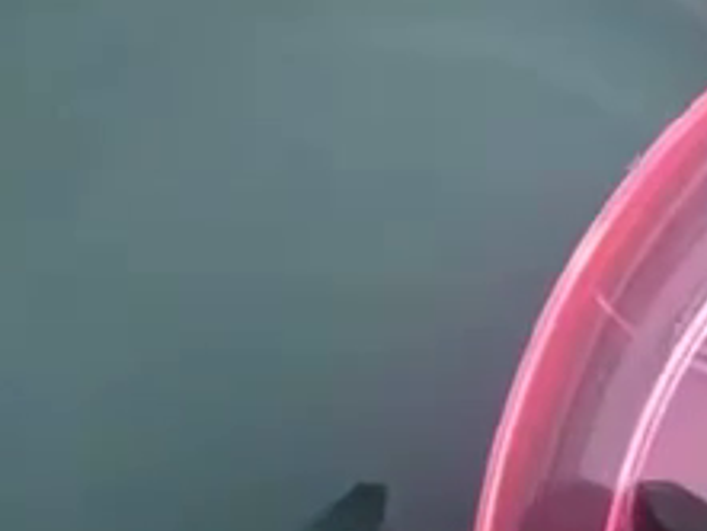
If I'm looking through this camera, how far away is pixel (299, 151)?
It's 5.3 inches away.
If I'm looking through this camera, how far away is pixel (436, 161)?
It's 5.3 inches away.
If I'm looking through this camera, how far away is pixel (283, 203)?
It's 5.2 inches away.
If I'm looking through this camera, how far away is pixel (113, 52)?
It's 5.1 inches away.
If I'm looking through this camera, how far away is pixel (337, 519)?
It's 3.7 inches away.
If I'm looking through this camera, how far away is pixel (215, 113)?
It's 5.2 inches away.
